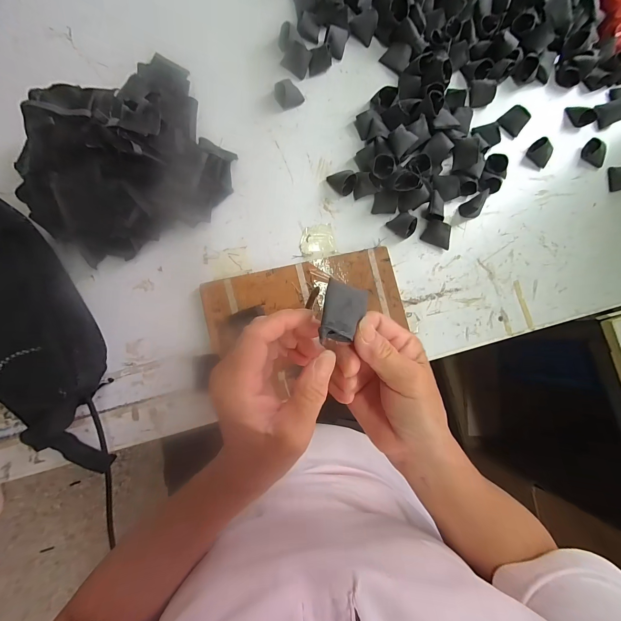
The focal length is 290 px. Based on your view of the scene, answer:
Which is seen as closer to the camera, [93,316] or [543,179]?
[93,316]

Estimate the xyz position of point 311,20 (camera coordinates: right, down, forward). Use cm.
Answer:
(0.1, -46.0, 45.7)

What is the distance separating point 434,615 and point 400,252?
386 mm

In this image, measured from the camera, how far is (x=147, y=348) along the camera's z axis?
0.391 m

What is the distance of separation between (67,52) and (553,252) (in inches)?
31.83

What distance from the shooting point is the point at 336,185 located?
44.3cm

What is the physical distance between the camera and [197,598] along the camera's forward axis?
19.2cm

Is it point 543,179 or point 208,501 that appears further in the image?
point 543,179

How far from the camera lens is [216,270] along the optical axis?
16.26 inches

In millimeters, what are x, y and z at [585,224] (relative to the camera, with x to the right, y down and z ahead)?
(462, -145, 485)

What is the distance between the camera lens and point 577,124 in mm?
512

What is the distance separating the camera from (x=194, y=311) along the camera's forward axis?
1.331 feet

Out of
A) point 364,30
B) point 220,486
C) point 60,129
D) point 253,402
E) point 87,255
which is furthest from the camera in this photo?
point 364,30

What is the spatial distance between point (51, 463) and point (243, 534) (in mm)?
299

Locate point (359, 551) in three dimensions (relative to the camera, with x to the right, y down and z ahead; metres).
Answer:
(0.036, 0.178, 0.213)

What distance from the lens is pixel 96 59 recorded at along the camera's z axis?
17.17 inches

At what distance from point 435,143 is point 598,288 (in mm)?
356

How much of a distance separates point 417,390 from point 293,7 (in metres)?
0.639

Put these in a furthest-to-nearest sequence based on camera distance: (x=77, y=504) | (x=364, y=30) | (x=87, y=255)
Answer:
1. (x=77, y=504)
2. (x=364, y=30)
3. (x=87, y=255)

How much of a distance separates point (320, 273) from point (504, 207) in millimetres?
330

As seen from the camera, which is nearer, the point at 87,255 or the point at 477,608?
the point at 477,608

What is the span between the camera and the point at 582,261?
0.472 metres

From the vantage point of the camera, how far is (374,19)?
468 millimetres
